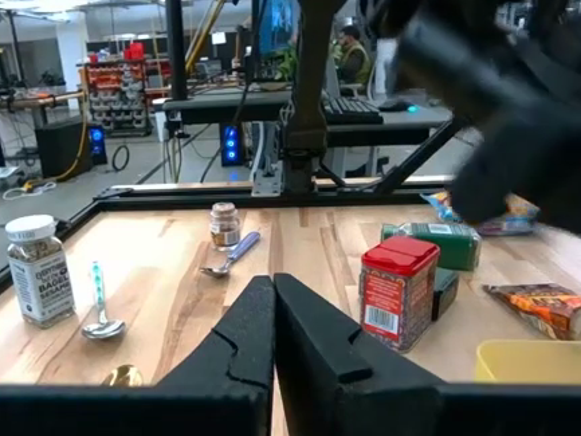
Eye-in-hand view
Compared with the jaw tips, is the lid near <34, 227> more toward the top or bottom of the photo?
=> The lid near <34, 227> is closer to the top edge than the jaw tips.
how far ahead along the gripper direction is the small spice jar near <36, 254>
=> 29.1 cm ahead.
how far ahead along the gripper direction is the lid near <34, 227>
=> 29.6 cm ahead.
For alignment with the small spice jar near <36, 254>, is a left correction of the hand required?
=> yes
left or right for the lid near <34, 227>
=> Left!
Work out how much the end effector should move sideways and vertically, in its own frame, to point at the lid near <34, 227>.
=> The sideways and vertical offset from the gripper's axis to the lid near <34, 227> is 20.3 cm left and 9.9 cm down.
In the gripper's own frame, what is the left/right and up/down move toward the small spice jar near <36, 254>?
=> The gripper should go 20.2 cm left and 12.6 cm down.
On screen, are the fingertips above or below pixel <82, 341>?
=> In the image, the fingertips are above pixel <82, 341>.
